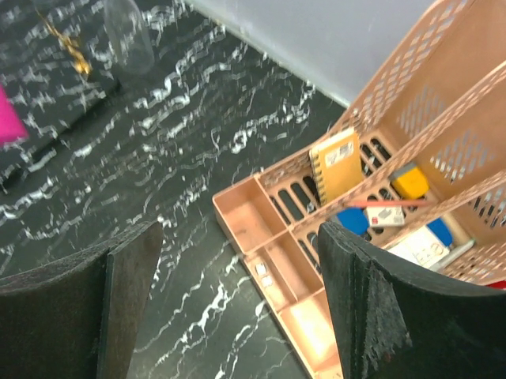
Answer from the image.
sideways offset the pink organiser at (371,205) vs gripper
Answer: Maybe 0.191 metres to the right.
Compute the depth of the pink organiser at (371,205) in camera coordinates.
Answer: Its depth is about 0.471 metres.
